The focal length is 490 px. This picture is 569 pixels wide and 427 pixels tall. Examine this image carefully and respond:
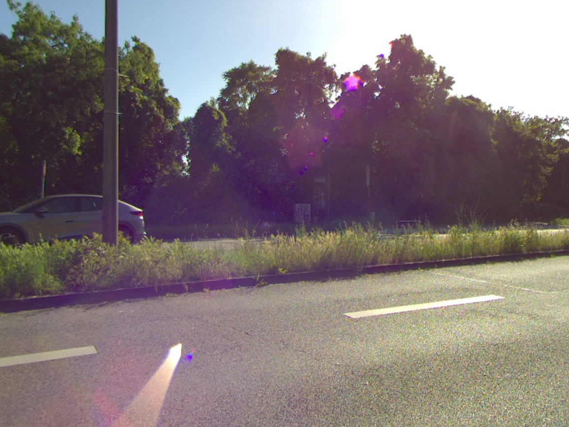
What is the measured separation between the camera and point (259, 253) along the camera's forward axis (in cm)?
900

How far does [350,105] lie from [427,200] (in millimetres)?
9831

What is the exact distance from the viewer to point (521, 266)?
35.8 feet

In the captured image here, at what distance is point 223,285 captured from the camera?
308 inches

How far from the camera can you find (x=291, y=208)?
32212mm

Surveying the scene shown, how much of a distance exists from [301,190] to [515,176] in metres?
22.0

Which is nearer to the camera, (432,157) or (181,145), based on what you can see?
(181,145)

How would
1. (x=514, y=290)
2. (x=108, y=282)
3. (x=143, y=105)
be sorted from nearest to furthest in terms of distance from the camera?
(x=108, y=282), (x=514, y=290), (x=143, y=105)

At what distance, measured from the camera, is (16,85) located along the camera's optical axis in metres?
21.2

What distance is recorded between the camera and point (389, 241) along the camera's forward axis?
11.2 metres

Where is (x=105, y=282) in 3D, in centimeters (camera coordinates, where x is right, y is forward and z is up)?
(-258, 704, -95)

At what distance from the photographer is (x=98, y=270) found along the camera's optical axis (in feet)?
23.2

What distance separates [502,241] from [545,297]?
562cm

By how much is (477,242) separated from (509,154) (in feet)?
123

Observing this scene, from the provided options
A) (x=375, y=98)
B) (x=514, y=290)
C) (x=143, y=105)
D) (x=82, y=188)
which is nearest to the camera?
(x=514, y=290)

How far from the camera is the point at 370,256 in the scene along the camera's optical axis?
10.3 metres

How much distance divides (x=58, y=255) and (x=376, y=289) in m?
5.41

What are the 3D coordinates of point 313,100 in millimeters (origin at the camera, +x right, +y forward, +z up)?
(2107, 34708, 7790)

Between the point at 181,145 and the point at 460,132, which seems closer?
the point at 181,145

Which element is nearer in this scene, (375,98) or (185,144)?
(185,144)

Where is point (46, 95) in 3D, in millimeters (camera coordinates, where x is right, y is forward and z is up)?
(-10556, 21442, 5028)

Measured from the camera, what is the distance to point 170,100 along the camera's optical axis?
30111 millimetres

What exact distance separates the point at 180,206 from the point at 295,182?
25.7 ft
